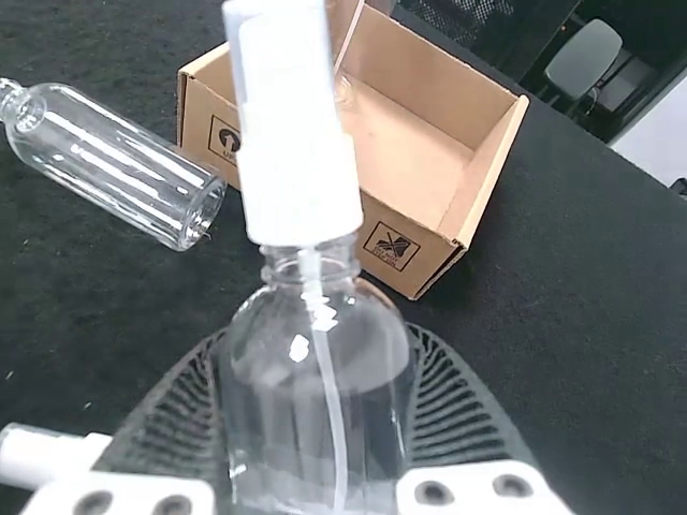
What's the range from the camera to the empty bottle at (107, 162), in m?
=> 0.214 meters
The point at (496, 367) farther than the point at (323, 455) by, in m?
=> 0.135 meters
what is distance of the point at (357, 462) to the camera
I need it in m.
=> 0.115 meters
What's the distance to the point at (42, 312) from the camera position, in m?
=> 0.197 meters
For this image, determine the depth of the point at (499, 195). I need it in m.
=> 0.322 meters
